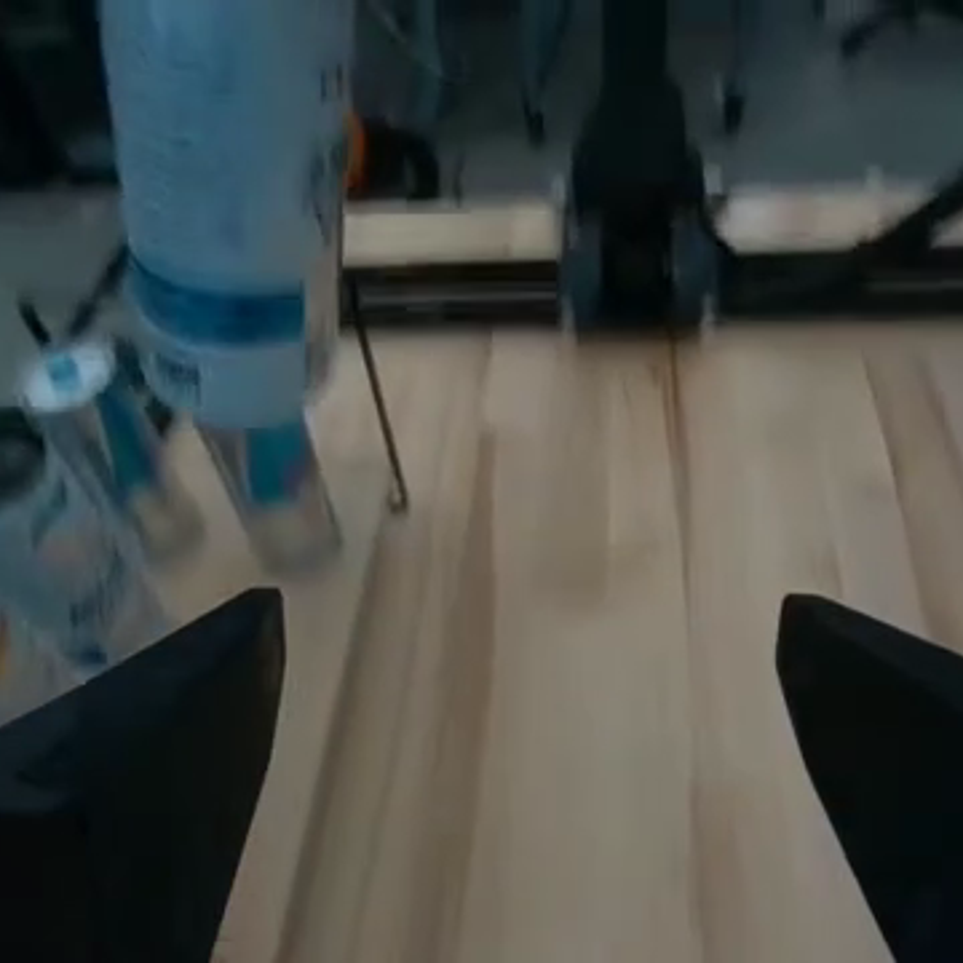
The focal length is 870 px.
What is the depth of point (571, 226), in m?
0.722
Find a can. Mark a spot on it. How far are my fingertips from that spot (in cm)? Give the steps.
Where the fingertips would meet: at (557, 641), depth ≈ 11.0 cm
Can: at (81, 399), depth ≈ 43.2 cm
Forward = object depth - fingertip depth = 43.2 - 11.0 = 32.2 cm
Right of the fingertips ≈ -20.8 cm
Down from the fingertips ≈ -6.4 cm
Distance = √(forward² + right² + down²) = √(32.2² + (-20.8)² + (-6.4)²) = 38.9 cm
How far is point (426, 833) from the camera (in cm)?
44.8
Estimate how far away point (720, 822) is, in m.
0.435
